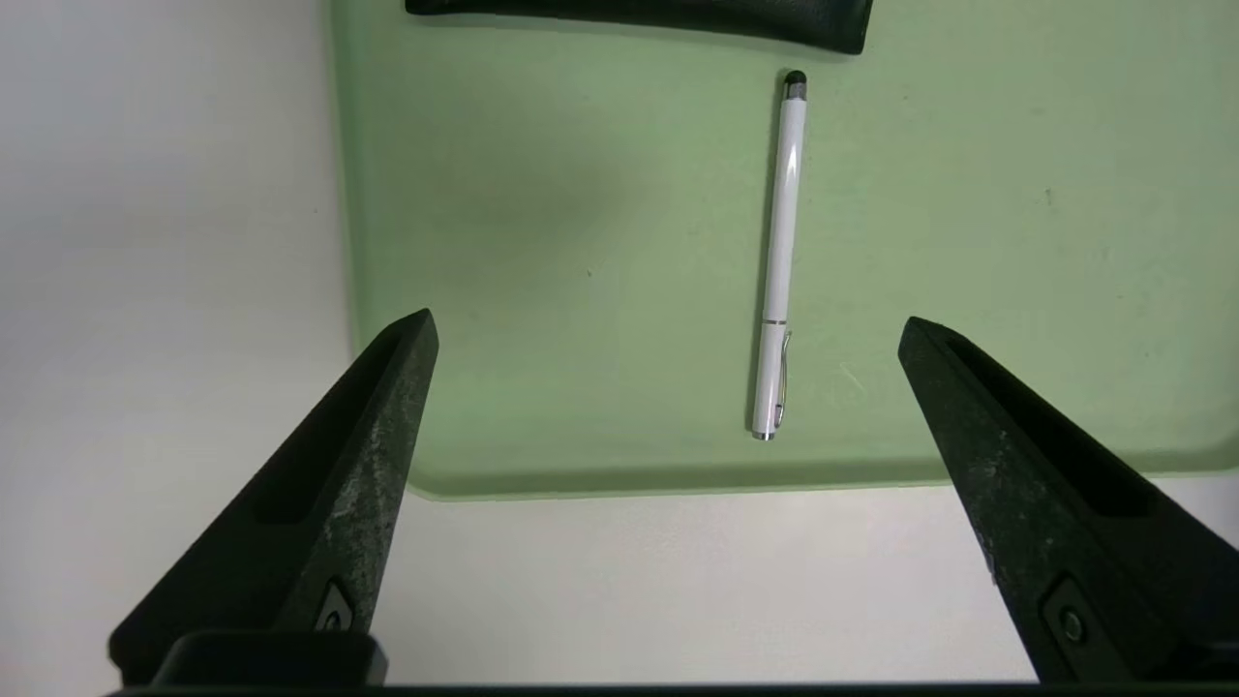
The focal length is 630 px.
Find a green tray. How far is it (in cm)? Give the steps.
Pixel: (1021, 201)
Edges: (784, 44), (784, 487)
Size in the image = 487 - 44 = 443 px
Real size ≈ 17.3 cm
Distance from the camera = focal length · real size / size in the image = 630 · 17.3 / 443 = 24.6 cm
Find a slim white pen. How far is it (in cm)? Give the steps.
Pixel: (771, 354)
Edges: (766, 439), (796, 71)
Size in the image = √((796 - 766)² + (439 - 71)²) = 369 px
Real size ≈ 14.0 cm
Distance from the camera = focal length · real size / size in the image = 630 · 14.0 / 369 = 23.9 cm
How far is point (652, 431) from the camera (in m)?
0.253
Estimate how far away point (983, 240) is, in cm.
24.5
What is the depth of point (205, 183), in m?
0.232
